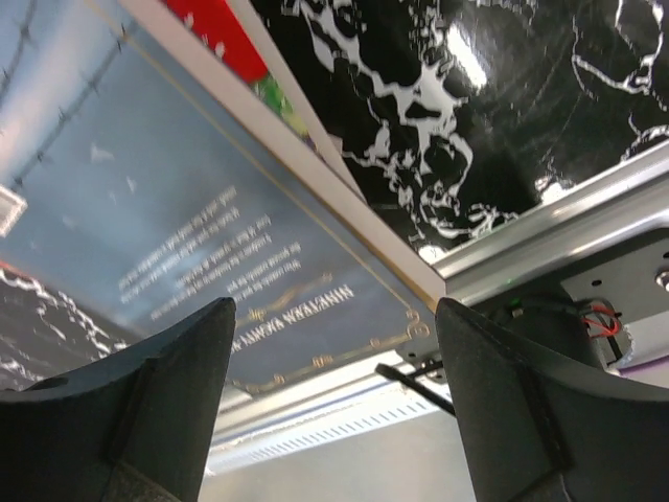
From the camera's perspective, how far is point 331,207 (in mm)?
152

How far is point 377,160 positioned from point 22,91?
154 mm

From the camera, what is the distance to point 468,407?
0.115 meters

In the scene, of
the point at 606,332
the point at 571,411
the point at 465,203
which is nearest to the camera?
the point at 571,411

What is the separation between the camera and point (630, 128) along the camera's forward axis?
19.9 centimetres

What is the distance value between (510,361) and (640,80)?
0.171m

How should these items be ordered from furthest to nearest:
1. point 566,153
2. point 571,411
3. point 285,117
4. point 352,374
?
1. point 352,374
2. point 566,153
3. point 285,117
4. point 571,411

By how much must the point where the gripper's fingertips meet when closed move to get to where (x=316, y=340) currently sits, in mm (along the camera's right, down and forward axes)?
(-10, 24, 61)

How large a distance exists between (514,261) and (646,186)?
0.267 ft

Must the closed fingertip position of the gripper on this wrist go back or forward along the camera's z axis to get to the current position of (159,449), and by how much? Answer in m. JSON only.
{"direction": "back", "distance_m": 0.061}

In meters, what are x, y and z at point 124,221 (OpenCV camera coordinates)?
(-0.087, -0.014, 0.165)

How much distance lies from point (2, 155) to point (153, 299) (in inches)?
3.33

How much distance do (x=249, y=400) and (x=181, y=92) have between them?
14.24 inches

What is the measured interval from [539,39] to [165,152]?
0.162 m

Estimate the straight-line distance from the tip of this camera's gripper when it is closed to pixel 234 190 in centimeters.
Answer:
5.7

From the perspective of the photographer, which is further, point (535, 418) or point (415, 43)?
point (415, 43)

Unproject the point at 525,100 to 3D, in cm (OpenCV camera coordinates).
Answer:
(8.9, -7.4, 19.4)

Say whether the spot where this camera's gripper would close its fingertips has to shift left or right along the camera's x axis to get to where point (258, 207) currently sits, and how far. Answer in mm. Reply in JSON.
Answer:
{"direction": "left", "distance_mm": 28}

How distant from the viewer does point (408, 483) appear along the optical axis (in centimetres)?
55.5

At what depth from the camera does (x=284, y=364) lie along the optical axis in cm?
23.0

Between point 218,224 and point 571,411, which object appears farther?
point 218,224

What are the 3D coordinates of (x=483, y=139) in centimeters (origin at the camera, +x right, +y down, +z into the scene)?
(7.4, -5.9, 20.9)

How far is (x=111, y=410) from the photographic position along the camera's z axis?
0.230ft

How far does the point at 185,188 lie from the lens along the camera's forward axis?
0.152 metres

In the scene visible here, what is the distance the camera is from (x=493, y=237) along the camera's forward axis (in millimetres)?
254

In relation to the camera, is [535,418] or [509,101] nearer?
[535,418]

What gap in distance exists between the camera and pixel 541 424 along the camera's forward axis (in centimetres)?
7.4
